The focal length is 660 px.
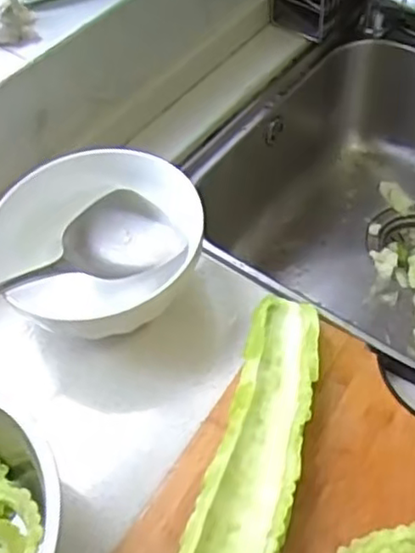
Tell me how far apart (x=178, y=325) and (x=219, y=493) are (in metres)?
0.15

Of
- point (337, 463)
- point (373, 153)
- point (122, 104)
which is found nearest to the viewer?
point (337, 463)

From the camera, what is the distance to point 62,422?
2.063 feet

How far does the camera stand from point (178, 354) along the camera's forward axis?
56.4 centimetres

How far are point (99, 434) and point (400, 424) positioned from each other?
10.82 inches

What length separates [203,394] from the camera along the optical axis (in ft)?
1.77

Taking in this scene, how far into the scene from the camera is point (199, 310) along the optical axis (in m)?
0.58

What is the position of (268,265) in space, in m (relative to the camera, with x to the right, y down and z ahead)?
(0.079, -0.014, 0.852)

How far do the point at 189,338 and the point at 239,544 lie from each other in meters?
0.17

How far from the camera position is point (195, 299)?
1.898 feet

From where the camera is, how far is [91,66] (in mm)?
637

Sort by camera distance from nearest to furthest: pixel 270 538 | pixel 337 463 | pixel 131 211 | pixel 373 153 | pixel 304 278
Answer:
pixel 270 538
pixel 337 463
pixel 131 211
pixel 304 278
pixel 373 153

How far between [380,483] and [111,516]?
193 millimetres

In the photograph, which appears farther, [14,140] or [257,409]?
[14,140]

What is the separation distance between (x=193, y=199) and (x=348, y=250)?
14.91 inches

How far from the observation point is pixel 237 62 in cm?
77.3

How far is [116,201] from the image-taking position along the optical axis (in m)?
0.61

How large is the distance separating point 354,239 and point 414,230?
0.09 metres

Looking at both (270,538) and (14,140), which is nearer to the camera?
(270,538)

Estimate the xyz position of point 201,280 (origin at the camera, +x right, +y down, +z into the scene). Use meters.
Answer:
(-0.005, 0.003, 0.596)

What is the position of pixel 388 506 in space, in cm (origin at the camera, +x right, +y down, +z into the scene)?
(12.4, 15.6, 46.3)

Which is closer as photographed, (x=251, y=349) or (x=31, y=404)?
(x=251, y=349)

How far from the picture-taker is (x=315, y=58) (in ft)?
2.64
